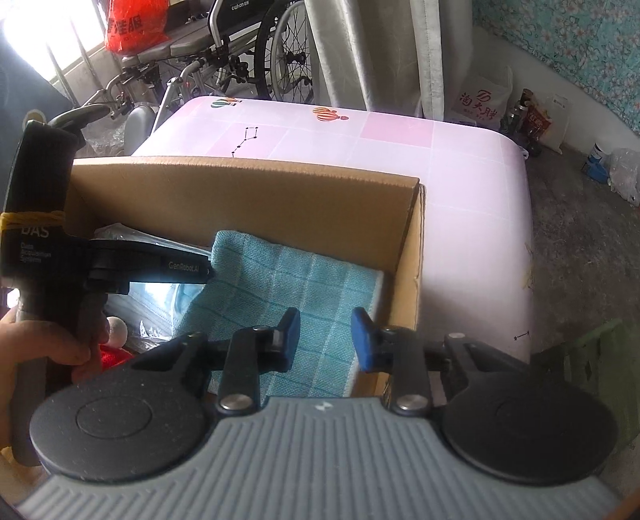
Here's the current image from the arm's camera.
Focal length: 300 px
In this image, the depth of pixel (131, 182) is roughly 0.211 m.
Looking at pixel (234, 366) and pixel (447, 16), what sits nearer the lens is pixel (234, 366).
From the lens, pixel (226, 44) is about 0.667 m away.
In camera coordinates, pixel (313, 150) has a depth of 0.358 m.
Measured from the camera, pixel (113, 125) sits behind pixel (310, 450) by 0.966 m.
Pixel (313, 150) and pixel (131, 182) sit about 0.221 m from each other.
